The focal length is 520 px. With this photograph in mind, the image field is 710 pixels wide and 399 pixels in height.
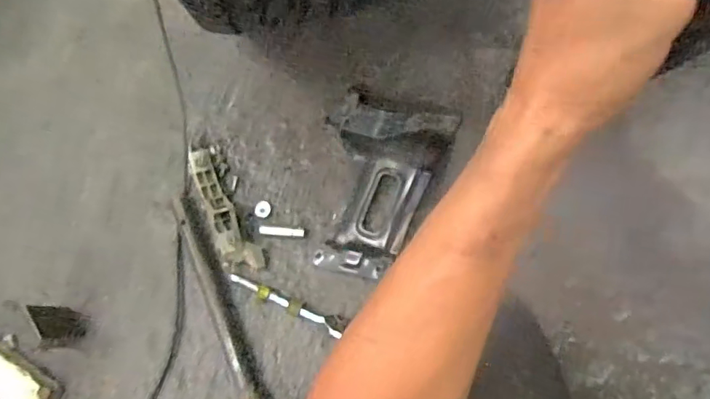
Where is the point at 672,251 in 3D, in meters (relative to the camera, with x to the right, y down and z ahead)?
(0.462, 0.076, 0.750)

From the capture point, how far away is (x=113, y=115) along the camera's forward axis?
2.707 feet

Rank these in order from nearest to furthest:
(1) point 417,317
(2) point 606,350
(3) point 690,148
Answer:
(1) point 417,317 < (2) point 606,350 < (3) point 690,148

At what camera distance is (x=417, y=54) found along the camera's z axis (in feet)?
2.79

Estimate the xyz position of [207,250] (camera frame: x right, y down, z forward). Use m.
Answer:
(-0.206, 0.072, 0.721)

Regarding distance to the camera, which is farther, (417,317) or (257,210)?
(257,210)

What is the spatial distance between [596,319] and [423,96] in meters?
0.43

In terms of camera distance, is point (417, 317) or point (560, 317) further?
point (560, 317)

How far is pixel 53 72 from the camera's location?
2.683 ft

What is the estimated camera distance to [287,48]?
832 mm

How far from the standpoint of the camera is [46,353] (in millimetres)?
691

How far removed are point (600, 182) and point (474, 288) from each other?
575 mm

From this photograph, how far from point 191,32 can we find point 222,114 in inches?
5.98

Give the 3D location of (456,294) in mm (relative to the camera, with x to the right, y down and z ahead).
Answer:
(53, 50, 272)

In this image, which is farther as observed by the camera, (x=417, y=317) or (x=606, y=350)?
(x=606, y=350)

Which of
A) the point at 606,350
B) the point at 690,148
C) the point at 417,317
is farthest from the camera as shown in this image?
the point at 690,148

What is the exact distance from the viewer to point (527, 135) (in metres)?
0.25

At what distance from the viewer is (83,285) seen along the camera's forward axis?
0.74 meters

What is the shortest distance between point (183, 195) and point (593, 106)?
629 mm

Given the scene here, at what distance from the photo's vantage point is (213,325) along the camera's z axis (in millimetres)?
696

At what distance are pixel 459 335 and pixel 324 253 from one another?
0.48 metres

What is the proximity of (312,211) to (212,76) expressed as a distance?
0.29 m

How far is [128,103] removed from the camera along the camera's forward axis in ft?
2.71
